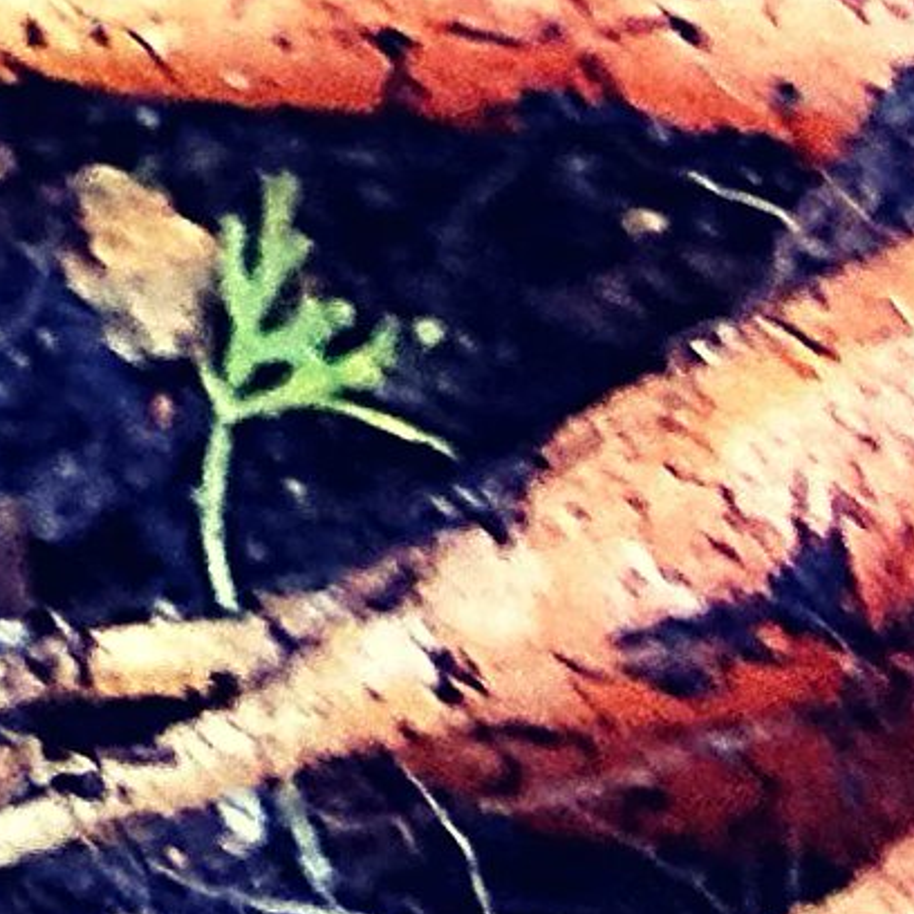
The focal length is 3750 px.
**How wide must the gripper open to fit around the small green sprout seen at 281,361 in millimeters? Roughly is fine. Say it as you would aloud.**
Twenty millimetres.

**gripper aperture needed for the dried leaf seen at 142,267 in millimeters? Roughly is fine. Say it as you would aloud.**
Eleven millimetres.

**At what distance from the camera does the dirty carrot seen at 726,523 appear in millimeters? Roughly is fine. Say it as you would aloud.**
Two hundred eighty-three millimetres.

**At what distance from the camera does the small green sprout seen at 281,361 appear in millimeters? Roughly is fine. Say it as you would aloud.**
Two hundred eighty-three millimetres.

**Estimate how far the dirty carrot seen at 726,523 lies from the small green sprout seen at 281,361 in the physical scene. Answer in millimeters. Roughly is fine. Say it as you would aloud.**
Thirty-six millimetres.

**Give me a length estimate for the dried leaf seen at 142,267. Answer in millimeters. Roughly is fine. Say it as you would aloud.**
Sixteen millimetres.

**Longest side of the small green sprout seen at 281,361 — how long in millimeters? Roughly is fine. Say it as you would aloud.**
Thirty-three millimetres.

